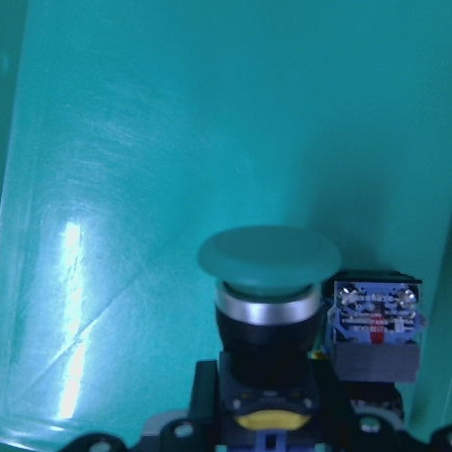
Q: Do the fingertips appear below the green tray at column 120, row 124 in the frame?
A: yes
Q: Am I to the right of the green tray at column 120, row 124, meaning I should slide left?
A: yes
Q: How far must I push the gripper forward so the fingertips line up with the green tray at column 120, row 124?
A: about 47 millimeters
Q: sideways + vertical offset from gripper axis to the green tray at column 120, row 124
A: left by 58 millimeters, then up by 95 millimeters
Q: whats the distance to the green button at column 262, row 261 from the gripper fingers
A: about 57 millimeters
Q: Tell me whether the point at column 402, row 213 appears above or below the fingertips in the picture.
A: above
